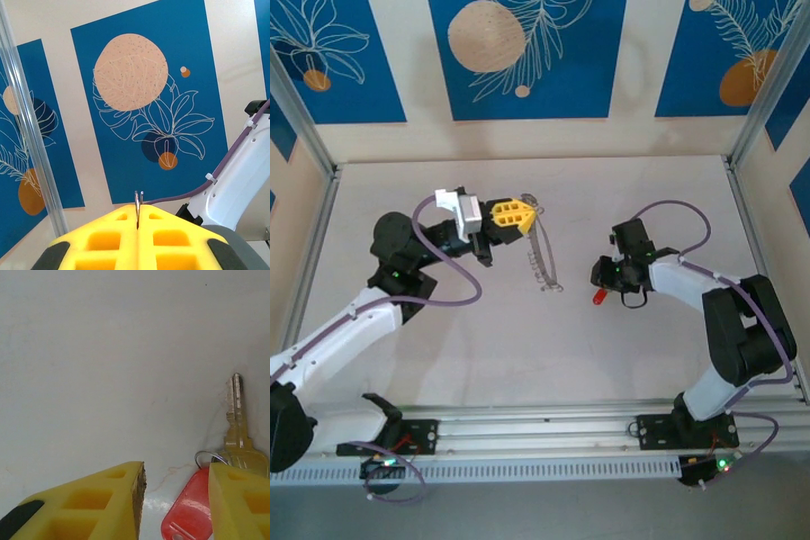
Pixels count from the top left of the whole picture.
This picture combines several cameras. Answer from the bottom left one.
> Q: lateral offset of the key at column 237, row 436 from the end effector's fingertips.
Right by 3 cm
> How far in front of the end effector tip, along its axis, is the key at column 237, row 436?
2 cm
